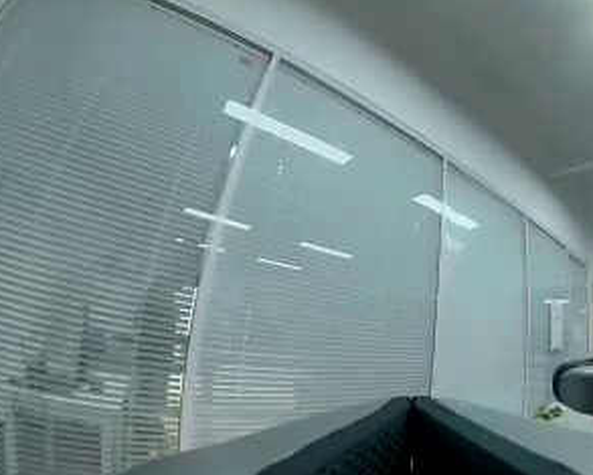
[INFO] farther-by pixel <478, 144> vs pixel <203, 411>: 98 centimetres
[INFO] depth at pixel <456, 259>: 171 centimetres
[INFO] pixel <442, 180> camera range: 177 centimetres
